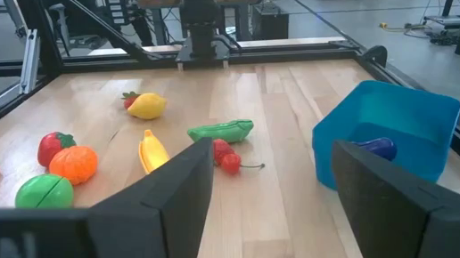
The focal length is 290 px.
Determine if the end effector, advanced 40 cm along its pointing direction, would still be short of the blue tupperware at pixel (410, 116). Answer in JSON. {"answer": false}
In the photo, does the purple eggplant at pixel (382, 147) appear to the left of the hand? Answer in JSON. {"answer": false}
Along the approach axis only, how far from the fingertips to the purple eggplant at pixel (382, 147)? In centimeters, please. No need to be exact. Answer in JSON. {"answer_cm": 22}
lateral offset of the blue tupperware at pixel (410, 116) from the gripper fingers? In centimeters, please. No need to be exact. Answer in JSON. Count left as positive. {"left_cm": -23}
